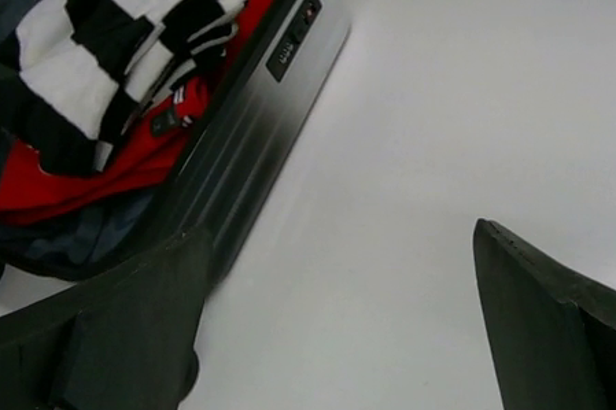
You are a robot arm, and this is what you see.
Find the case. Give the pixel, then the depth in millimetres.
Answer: (276,104), 492 millimeters
